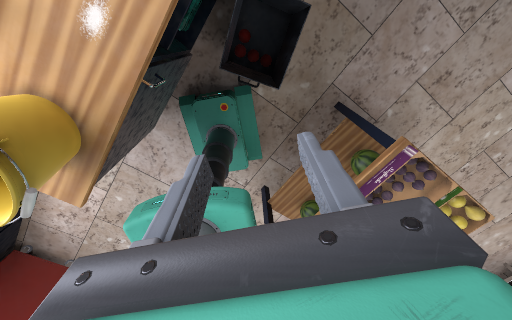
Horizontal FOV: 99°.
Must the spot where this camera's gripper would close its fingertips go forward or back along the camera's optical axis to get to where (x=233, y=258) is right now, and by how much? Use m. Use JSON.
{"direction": "back", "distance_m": 0.094}

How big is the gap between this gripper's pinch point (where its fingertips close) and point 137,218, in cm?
59.5

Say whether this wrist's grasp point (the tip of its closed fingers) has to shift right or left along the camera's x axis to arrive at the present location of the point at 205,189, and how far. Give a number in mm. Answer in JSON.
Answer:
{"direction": "left", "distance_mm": 29}

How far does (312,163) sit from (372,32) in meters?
1.589

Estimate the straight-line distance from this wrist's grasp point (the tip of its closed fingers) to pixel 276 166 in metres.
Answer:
1.616

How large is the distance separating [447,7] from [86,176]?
6.564ft

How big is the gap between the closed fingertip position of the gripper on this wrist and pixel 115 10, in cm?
59.8

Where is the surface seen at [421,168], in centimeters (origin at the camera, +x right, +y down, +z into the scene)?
(66.6, 3.4, 88.2)

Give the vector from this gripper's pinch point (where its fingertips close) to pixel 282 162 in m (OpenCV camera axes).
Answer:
(0.213, 0.022, 1.590)

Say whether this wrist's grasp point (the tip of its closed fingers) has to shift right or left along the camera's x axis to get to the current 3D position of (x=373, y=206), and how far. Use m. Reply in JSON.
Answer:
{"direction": "right", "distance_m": 0.035}

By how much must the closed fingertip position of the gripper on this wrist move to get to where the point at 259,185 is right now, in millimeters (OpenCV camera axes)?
(31, 217, 1691)

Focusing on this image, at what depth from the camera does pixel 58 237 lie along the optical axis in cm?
205.7

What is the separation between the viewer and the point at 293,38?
105.0 centimetres

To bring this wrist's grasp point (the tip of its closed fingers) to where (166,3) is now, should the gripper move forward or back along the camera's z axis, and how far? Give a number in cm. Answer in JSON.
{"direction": "forward", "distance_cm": 35.7}

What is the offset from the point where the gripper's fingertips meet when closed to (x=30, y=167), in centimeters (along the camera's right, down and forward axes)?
(-49.3, 1.9, 32.8)

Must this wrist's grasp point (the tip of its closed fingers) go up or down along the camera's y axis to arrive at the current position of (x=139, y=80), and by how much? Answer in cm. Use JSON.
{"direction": "up", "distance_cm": 21.5}

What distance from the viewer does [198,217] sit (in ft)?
0.385

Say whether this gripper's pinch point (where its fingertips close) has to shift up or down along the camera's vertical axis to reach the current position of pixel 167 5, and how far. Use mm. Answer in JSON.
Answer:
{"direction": "up", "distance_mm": 358}

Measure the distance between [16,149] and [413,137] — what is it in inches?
82.63

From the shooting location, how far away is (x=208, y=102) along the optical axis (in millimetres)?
1260
